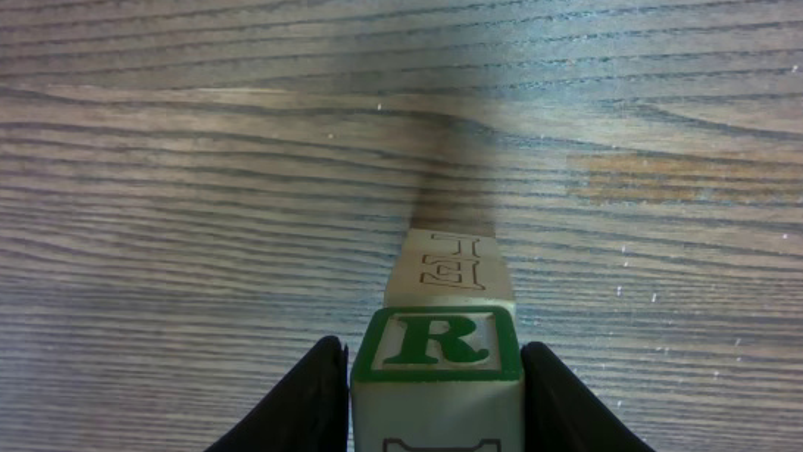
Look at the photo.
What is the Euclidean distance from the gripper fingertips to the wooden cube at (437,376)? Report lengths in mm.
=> About 14 mm.
